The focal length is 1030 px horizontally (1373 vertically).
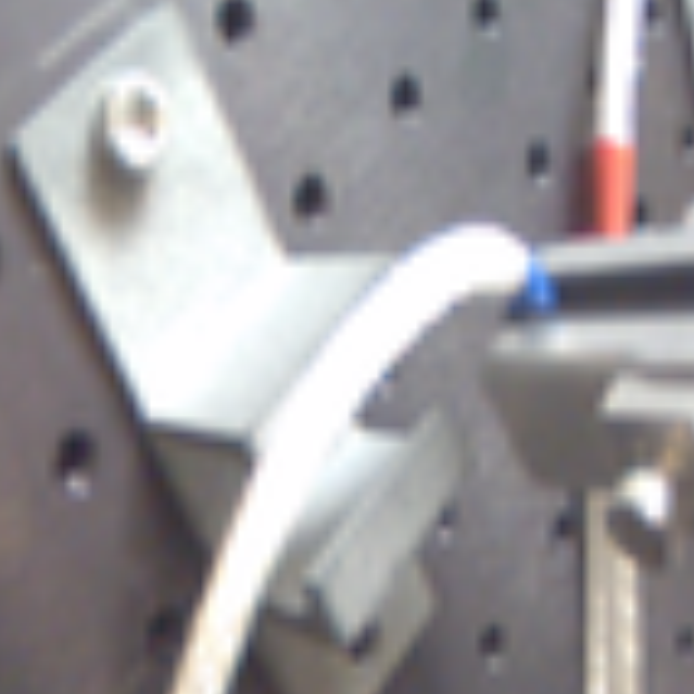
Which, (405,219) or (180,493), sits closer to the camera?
(180,493)

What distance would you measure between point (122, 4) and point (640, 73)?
4.83 inches

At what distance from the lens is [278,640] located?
0.152 metres

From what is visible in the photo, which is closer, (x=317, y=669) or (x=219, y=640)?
(x=219, y=640)

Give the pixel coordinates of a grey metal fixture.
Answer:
[171,268]

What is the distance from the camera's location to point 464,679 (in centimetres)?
18.3

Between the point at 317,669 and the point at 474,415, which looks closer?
the point at 317,669

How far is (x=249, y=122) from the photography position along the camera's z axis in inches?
6.00

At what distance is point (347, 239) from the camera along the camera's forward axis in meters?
0.164

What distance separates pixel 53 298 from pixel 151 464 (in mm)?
23

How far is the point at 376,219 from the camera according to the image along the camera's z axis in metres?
0.168

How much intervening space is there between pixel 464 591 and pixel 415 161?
5.8 cm

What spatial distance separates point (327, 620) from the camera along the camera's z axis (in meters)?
0.129

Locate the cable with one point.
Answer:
[239, 571]

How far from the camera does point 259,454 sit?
12.0 centimetres

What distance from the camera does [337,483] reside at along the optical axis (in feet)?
0.495

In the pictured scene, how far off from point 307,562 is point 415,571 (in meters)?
0.034

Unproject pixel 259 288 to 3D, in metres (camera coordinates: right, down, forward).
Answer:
(-0.013, -0.006, 0.148)

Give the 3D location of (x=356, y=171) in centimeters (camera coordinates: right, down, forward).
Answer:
(0.2, -2.1, 16.6)
